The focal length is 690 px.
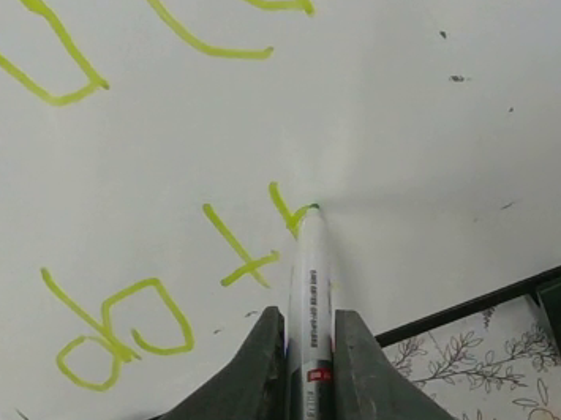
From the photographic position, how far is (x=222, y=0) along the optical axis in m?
0.187

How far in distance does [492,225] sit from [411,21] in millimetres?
72

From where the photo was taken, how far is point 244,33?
19.2 cm

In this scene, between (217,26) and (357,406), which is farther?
(217,26)

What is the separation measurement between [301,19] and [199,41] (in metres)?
0.029

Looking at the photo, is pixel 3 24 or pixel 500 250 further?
pixel 500 250

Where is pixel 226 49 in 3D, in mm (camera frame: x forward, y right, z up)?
(193, -15, 44)

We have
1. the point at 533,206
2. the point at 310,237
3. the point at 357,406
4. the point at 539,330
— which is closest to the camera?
the point at 357,406

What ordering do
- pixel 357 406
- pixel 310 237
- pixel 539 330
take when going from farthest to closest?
1. pixel 539 330
2. pixel 310 237
3. pixel 357 406

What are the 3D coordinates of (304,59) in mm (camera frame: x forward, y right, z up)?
(195, 7, 42)

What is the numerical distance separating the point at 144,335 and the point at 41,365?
0.039 meters

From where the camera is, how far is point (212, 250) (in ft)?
0.728

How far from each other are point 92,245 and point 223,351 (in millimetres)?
58

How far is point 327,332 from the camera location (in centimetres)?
13.4

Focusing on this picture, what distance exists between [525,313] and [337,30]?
0.434 ft

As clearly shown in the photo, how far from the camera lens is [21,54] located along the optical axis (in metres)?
0.193

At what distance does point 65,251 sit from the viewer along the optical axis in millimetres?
221

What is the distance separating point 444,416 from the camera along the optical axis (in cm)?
8.7

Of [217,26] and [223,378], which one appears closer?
[223,378]

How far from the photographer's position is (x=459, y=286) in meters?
0.229

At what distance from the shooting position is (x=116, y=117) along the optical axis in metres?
0.202

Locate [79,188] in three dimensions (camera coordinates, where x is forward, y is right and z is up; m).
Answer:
(0.212, -0.061, 0.006)

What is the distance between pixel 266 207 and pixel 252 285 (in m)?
0.029
